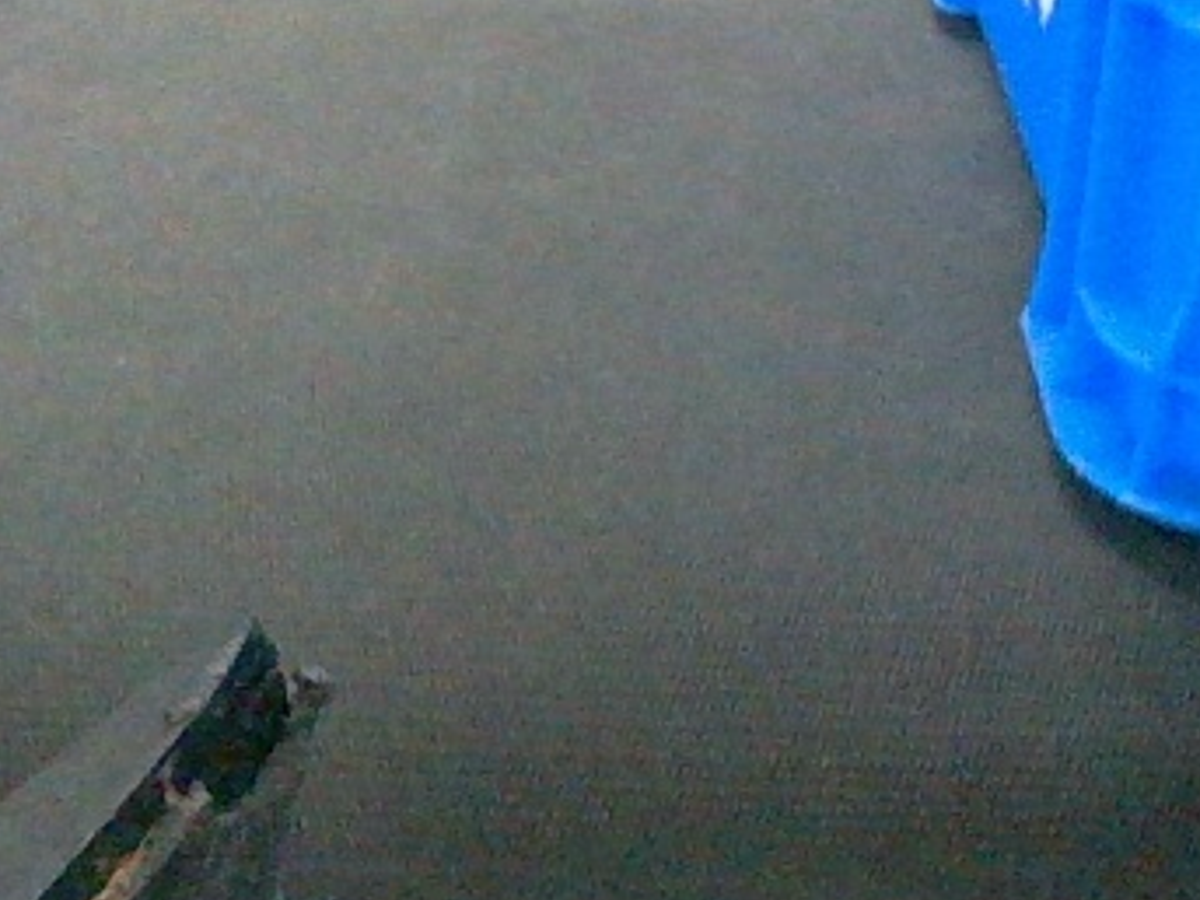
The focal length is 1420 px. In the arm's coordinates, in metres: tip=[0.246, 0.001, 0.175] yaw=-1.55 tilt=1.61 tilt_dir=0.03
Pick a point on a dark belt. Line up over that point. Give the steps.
Dark belt: pixel (302, 365)
Where the gripper would land: below the image
Error right in the image: about -0.103 m
Error up in the image: about 0.181 m
Image right, in the arm's axes = (cos(yaw), sin(yaw)) = (cos(-1.55), sin(-1.55)) = (0.021, -1.000)
Image up, in the arm's axes = (-sin(yaw), cos(yaw)) = (1.000, 0.021)
Move = error right * image right + error up * image up = -0.103 * (0.021, -1.000) + 0.181 * (1.000, 0.021) = (0.179, 0.107) m
New position = tip + move = (0.246, 0.001) + (0.179, 0.107) = (0.425, 0.108) m
Distance to move = sqrt(0.179^2 + 0.107^2) = 0.209 m
Already lined up (within 0.02 m)? 0.209 >= 0.02, so no
